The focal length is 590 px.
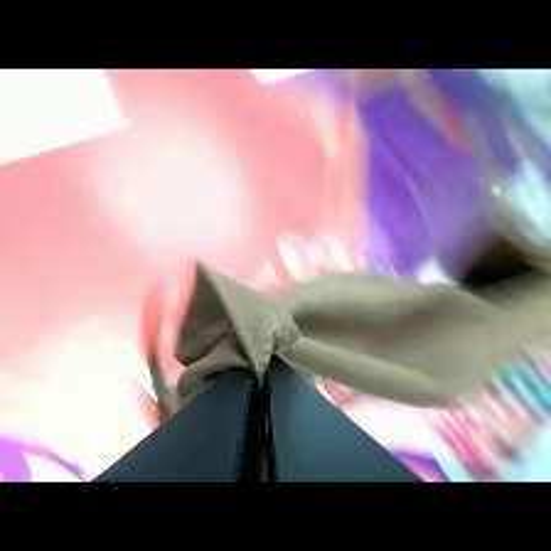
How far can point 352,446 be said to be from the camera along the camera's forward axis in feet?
0.41

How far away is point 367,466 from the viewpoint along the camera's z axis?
0.12 m

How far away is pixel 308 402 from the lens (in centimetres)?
14.6

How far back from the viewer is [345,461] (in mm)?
120
